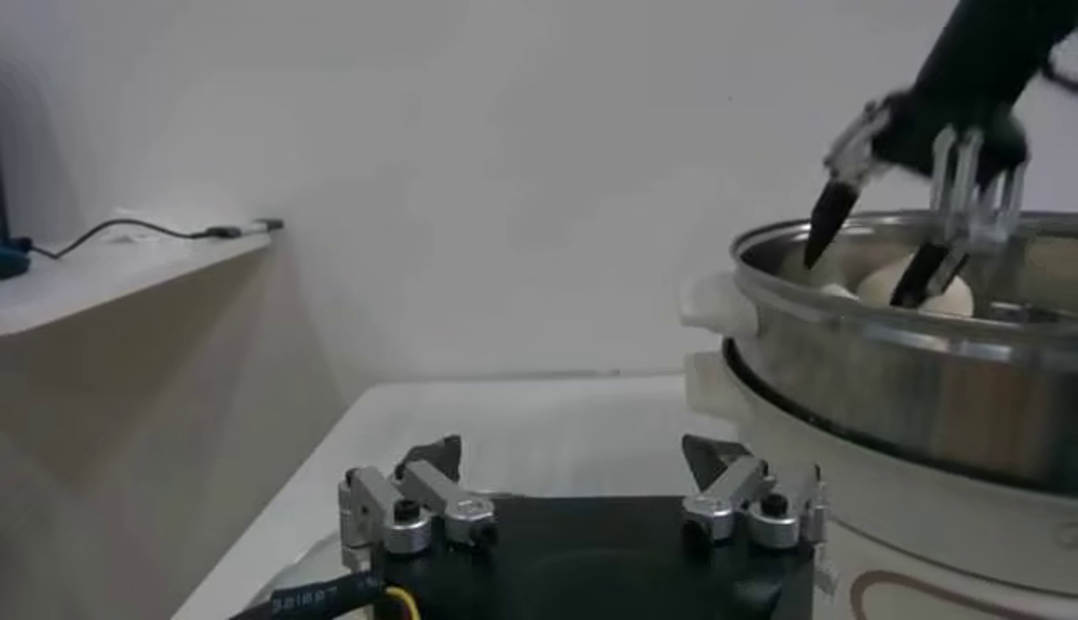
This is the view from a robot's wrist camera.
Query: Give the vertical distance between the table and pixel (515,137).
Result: 29.2 centimetres
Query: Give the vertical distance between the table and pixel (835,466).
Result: 13.6 centimetres
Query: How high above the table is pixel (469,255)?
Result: 15.9 centimetres
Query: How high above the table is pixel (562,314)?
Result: 8.0 centimetres
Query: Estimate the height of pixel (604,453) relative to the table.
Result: 0.0 centimetres
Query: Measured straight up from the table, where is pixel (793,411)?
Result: 15.7 centimetres
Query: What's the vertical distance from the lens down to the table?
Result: 31.9 centimetres
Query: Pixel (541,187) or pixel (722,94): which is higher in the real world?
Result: pixel (722,94)
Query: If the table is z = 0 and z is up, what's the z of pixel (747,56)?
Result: 35.7 centimetres
